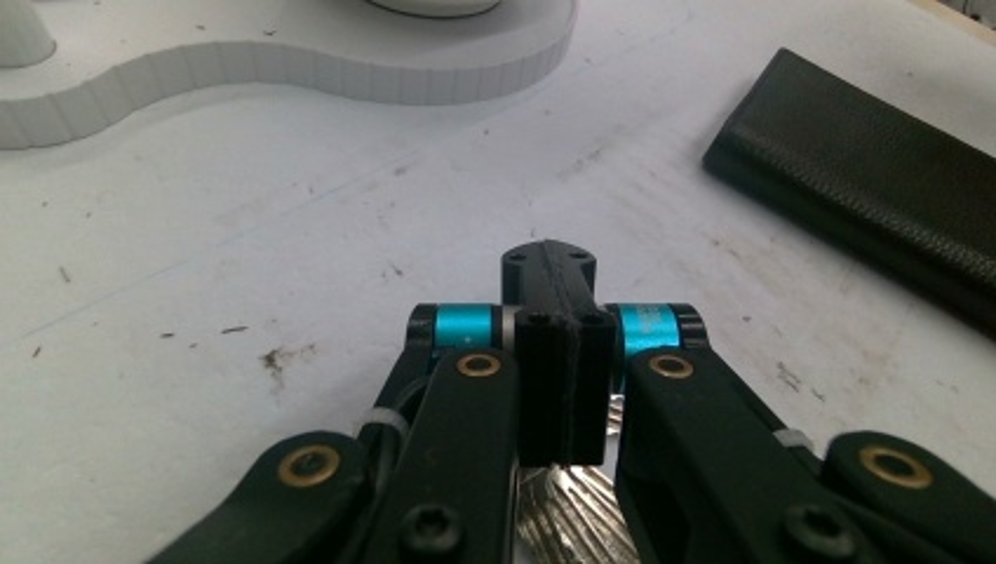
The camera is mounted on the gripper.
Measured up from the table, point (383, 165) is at 0.0 in.
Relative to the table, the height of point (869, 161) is 0.8 in.
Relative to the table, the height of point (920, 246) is 0.7 in.
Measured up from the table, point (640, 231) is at 0.0 in.
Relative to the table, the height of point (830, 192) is 0.7 in.
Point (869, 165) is 0.8 in above the table.
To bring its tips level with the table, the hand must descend 1.2 in.
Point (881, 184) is 0.8 in above the table.
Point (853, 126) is 0.8 in above the table.
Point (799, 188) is 0.6 in above the table.
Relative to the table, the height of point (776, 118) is 0.8 in.
